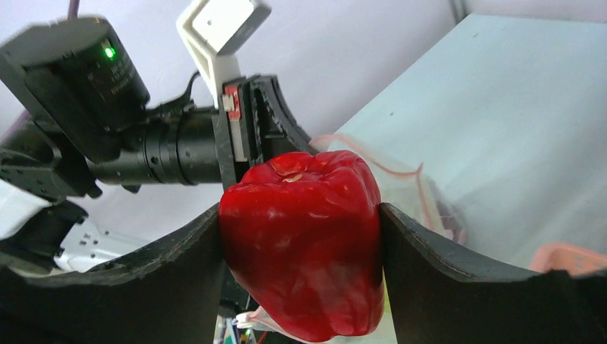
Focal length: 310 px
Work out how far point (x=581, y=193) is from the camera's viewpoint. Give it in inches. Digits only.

15.1

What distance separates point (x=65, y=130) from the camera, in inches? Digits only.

7.7

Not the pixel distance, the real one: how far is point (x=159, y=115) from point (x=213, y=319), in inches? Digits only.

6.2

